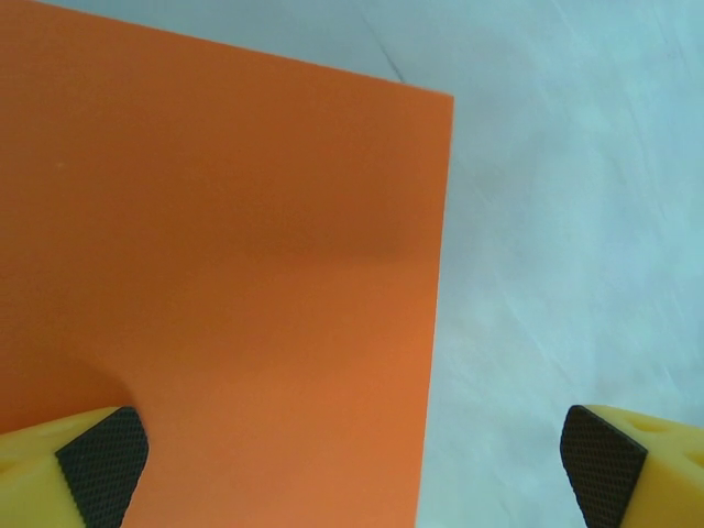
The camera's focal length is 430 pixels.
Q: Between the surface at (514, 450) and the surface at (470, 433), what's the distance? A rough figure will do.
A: 3 centimeters.
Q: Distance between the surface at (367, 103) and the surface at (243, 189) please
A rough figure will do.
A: 4 centimeters.
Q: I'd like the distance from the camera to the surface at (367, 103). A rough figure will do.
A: 11 centimeters.
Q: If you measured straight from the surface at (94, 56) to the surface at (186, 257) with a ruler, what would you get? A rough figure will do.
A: 4 centimeters.
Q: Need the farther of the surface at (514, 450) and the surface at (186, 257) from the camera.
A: The surface at (514, 450).
